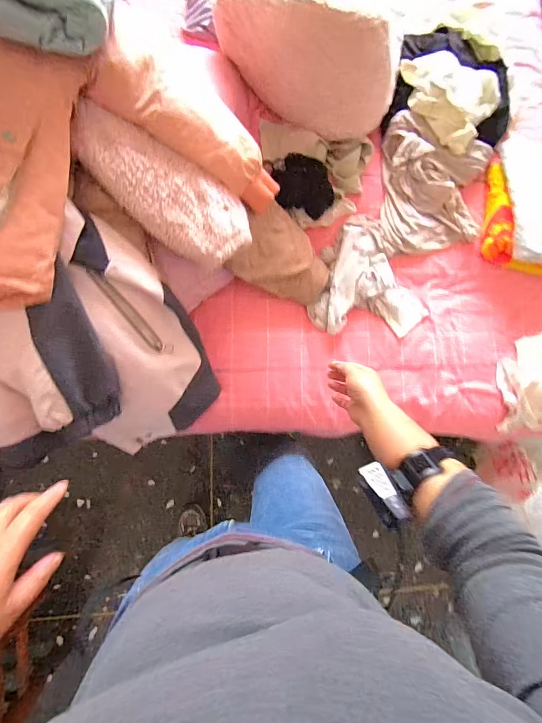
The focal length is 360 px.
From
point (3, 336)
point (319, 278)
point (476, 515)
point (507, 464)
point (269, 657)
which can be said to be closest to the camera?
point (269, 657)

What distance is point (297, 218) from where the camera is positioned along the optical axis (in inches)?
28.25

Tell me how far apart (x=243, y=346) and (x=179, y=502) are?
0.712 meters

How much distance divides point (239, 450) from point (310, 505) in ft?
2.109

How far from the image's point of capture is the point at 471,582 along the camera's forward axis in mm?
313

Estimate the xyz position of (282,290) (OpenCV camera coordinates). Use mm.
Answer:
(22, -135, 683)

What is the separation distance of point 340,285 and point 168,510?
0.900m

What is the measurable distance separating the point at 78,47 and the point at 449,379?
2.553ft

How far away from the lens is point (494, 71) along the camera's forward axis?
72.7cm

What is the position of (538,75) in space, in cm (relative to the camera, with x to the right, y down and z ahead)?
(60.6, -64.9, 81.4)

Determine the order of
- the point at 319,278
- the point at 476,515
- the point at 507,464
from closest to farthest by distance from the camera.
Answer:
the point at 476,515 < the point at 319,278 < the point at 507,464

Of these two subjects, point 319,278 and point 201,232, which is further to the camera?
point 319,278

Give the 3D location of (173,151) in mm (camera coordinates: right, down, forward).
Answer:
(-141, -304, 518)

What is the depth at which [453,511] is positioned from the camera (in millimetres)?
358

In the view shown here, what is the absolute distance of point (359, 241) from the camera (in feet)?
2.269

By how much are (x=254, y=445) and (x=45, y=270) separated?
86.3 cm

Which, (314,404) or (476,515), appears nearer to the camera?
(476,515)

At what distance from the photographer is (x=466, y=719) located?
0.155m

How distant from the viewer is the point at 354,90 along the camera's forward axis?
2.114 ft

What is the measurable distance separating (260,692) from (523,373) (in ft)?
2.430

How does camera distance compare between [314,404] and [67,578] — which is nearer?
[314,404]

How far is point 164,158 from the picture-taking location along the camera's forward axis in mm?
515

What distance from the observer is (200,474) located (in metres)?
1.179
